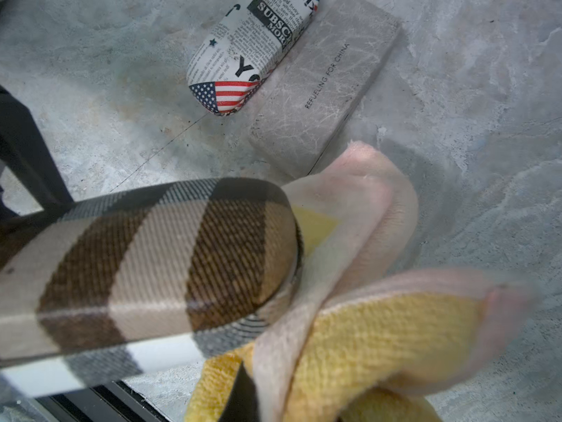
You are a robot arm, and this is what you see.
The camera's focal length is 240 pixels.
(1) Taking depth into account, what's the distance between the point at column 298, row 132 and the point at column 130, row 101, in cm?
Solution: 20 centimetres
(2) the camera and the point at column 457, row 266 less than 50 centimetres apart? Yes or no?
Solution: yes
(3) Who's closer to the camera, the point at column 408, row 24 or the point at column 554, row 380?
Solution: the point at column 554, row 380
